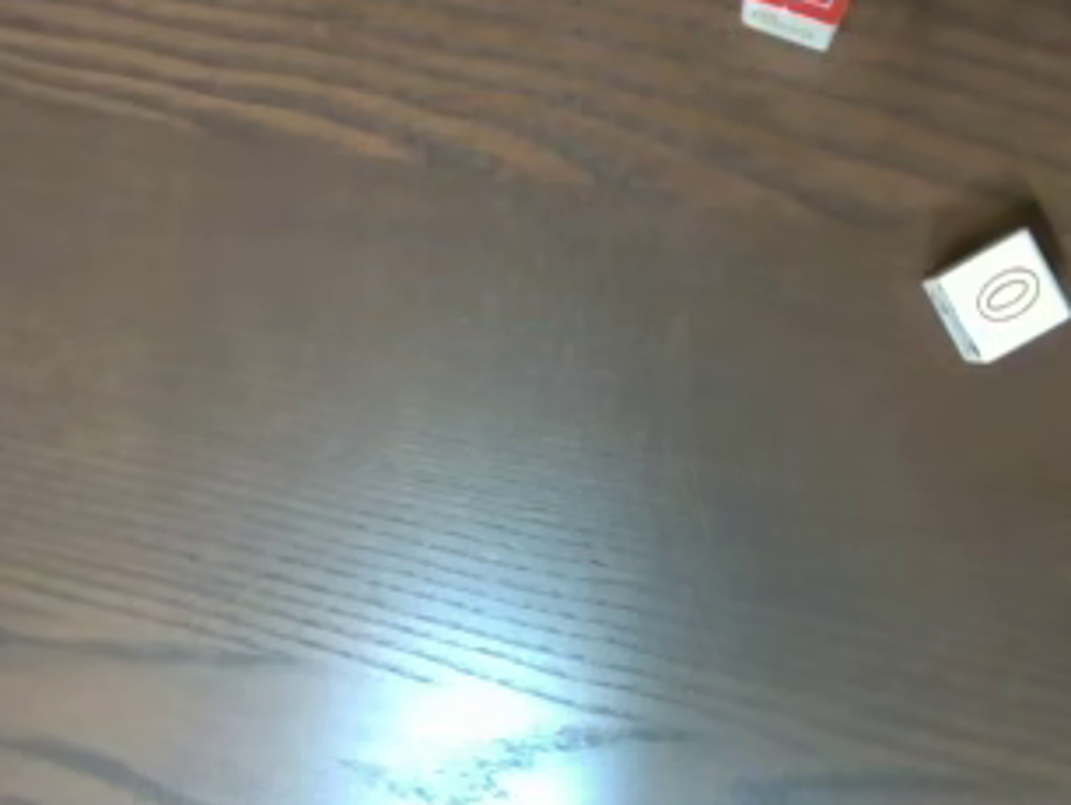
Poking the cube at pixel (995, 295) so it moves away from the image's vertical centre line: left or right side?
left

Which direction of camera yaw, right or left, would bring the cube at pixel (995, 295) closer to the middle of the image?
right

